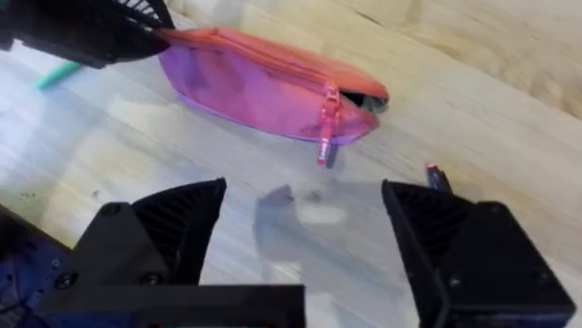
Measured from the camera, the surface at (283, 140) is 376 mm away.
The image puts the surface at (458, 141) at a depth of 356 mm.
In this image, the depth of the surface at (426, 67) is roughly 363 mm.
The segment joining the surface at (67, 33) and the surface at (426, 67) has a length of 318 mm.
The surface at (519, 61) appears at a camera distance of 353 mm.
Checking the surface at (317, 188) against the surface at (67, 33), the one with less depth is the surface at (67, 33).
Taking depth into account, the surface at (519, 61) and the surface at (283, 140) are 257 mm apart.
From the viewpoint of this photo, the surface at (192, 103) is 386 mm away.
